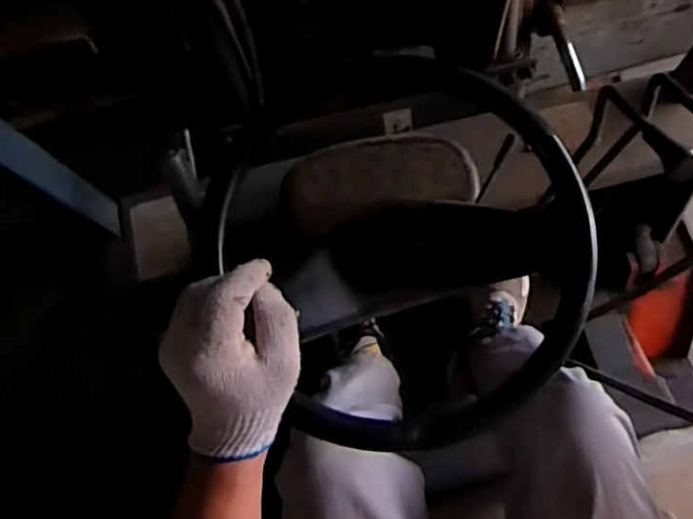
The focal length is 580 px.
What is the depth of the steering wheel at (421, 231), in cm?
52.3
